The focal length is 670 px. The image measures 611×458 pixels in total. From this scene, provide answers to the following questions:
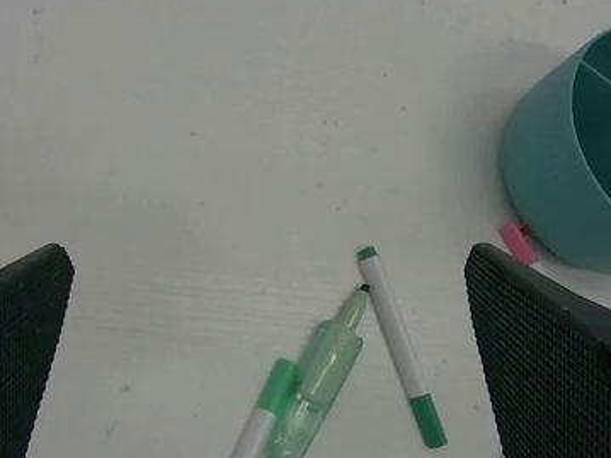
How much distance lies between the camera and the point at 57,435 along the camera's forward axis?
34.9 centimetres

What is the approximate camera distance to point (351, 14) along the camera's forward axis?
46.3 centimetres

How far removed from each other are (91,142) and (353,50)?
18.9 cm

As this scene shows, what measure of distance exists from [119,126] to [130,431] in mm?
174

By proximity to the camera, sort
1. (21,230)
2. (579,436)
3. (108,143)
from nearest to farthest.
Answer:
(579,436) → (21,230) → (108,143)

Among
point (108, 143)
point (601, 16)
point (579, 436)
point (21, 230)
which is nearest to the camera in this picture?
point (579, 436)

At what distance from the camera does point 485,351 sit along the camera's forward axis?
136 millimetres

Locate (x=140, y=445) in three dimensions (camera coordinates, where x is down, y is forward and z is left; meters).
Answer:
(0.114, 0.359, 0.088)

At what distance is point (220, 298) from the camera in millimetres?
389

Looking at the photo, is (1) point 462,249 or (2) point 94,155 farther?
(1) point 462,249

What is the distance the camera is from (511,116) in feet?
1.516

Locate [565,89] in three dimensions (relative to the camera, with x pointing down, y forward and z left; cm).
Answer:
(-8.4, 39.5, -15.7)

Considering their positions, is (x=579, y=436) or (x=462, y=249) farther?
(x=462, y=249)

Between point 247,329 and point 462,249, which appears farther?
point 462,249

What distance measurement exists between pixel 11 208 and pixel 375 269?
0.216 m

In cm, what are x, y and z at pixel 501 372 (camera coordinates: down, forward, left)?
(2.6, 12.6, -3.6)

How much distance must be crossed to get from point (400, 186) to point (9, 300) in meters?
0.345

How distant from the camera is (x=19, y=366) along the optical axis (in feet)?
0.400

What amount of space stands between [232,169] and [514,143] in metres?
0.192

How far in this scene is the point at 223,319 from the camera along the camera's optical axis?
0.387m

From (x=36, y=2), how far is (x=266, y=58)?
149 mm

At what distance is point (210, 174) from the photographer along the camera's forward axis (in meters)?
0.406

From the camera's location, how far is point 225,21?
1.425 ft
